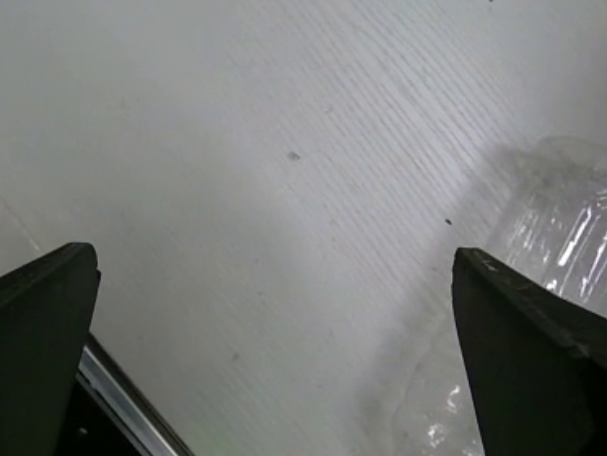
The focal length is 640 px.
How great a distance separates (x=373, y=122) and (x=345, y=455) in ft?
0.560

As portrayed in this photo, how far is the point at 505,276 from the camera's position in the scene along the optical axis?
12.3 cm

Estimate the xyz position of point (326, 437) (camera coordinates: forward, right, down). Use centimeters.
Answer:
(33.2, 1.2, 10.6)

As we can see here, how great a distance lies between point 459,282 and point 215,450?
0.222m

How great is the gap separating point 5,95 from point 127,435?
0.585 ft

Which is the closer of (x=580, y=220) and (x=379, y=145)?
(x=580, y=220)

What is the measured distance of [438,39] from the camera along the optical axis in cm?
33.0

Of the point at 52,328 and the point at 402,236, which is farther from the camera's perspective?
the point at 402,236

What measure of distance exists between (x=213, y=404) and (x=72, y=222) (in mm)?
115

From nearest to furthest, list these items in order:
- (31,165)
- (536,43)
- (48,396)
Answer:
(48,396) < (31,165) < (536,43)

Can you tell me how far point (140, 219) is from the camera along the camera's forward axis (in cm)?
31.8

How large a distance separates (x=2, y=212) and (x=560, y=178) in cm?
26.5

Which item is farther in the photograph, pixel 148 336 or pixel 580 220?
pixel 148 336

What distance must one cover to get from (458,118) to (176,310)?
0.574ft

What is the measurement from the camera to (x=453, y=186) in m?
0.334

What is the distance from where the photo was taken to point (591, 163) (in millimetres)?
288

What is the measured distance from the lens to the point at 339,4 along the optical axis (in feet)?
1.061

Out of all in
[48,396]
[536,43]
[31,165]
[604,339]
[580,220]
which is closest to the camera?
[604,339]

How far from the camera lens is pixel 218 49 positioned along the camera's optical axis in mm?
318

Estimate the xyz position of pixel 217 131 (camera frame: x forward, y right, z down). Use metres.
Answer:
(0.320, -0.043, -0.049)

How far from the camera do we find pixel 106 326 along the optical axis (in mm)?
318

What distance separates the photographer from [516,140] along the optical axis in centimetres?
33.6

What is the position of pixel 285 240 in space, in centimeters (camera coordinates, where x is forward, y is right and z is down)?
(32.6, -0.9, 0.6)
